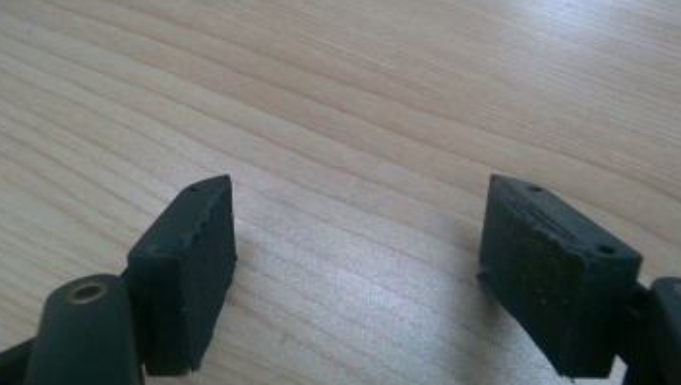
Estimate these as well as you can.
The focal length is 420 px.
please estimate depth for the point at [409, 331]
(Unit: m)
Looks like 0.102 m.

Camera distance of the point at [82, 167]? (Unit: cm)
About 12.0 cm from the camera.

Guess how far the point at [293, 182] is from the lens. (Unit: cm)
Roughly 12.0 cm from the viewpoint.

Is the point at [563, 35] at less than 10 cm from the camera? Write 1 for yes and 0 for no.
0

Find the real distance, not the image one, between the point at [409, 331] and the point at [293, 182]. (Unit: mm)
50 mm

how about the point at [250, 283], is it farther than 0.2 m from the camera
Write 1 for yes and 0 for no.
0

